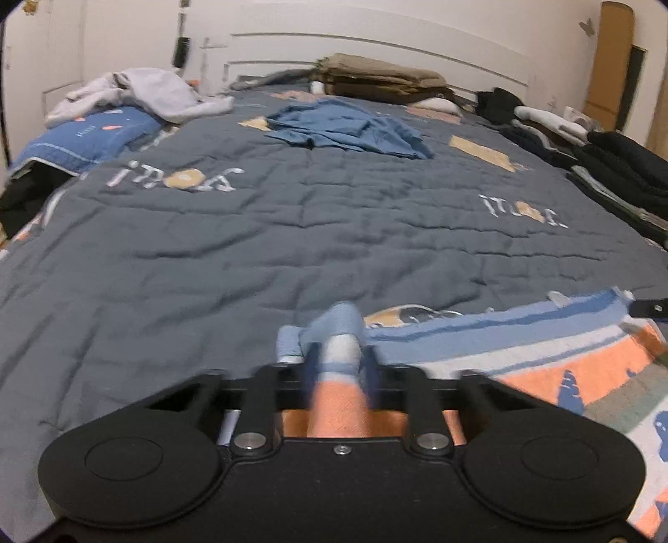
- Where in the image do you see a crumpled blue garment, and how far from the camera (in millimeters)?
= [347, 130], 581 millimetres
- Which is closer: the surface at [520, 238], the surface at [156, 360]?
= surface at [156, 360]
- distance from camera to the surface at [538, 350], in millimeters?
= 186
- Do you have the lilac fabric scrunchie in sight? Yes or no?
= No.
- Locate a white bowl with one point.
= Not found.
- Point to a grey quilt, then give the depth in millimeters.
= [292, 234], 298 millimetres
